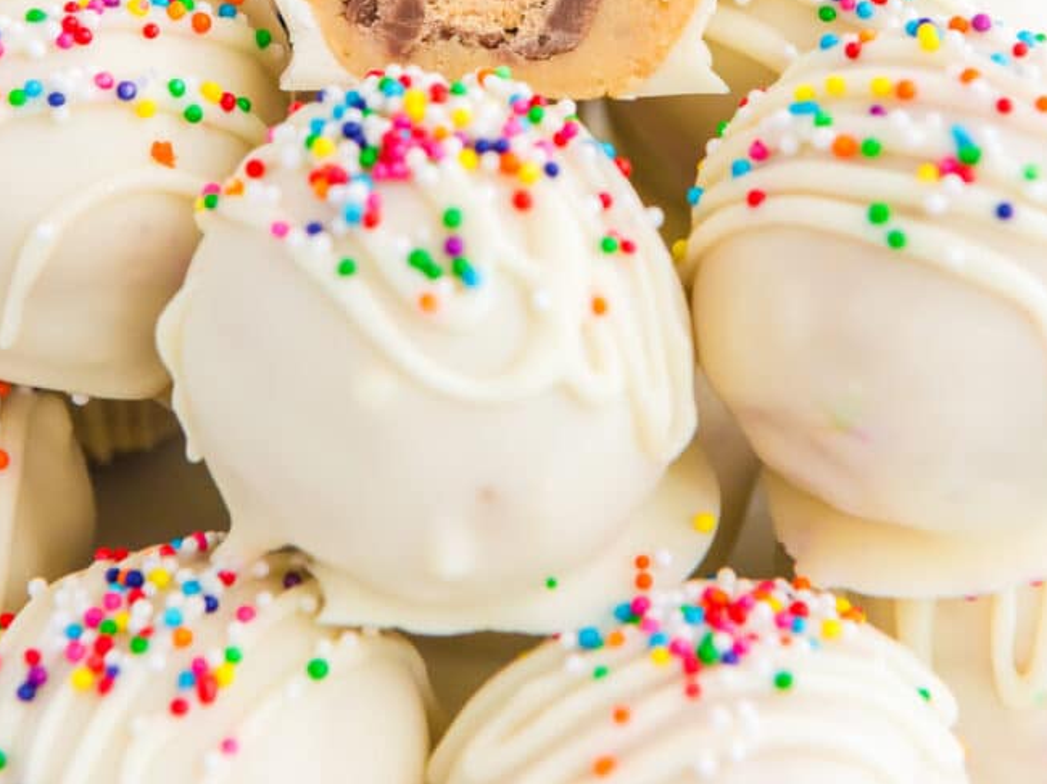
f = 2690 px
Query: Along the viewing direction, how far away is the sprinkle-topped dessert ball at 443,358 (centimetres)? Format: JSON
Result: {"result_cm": 20.5}
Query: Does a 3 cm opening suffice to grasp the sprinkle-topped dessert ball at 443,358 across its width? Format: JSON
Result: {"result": false}
